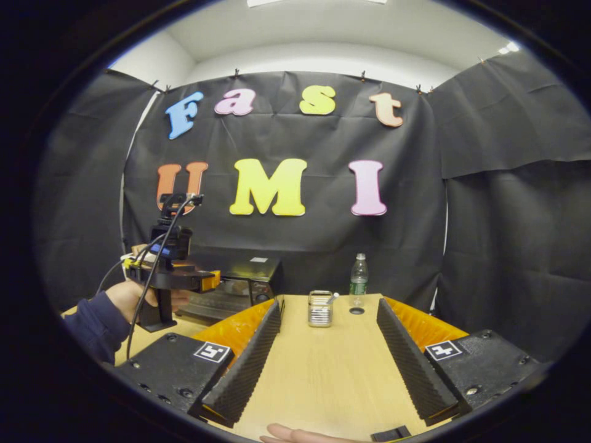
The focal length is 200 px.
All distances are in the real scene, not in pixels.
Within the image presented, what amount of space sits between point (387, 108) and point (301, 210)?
33.23 inches

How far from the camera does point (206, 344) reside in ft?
0.233

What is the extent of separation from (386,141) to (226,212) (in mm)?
906

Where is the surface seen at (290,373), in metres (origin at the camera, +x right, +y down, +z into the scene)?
(-0.029, 0.371, 0.307)

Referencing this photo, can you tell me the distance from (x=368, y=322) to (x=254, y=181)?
822 mm

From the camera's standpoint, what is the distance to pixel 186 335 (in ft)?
1.378

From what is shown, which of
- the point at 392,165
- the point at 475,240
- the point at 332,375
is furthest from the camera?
the point at 392,165

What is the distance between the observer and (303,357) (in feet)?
1.207

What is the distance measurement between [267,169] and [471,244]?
1060mm

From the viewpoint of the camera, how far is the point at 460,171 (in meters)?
0.696

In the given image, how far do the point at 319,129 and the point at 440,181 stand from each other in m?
0.736

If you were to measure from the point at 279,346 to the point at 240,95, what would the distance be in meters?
1.316

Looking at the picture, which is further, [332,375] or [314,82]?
[314,82]

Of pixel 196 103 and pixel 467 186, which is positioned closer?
pixel 467 186

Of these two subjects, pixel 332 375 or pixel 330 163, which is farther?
pixel 330 163

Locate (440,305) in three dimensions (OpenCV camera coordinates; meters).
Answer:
(0.774, 0.530, 0.769)

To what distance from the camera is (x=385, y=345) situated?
1.264 ft

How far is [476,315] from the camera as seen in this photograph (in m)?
0.497

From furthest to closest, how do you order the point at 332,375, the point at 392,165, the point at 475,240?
the point at 392,165
the point at 475,240
the point at 332,375

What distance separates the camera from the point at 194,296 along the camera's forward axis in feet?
1.666

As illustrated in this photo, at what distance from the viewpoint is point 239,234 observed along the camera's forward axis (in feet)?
2.996

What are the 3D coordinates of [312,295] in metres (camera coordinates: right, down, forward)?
(0.050, 0.276, 0.611)

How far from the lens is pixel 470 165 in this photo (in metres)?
0.624
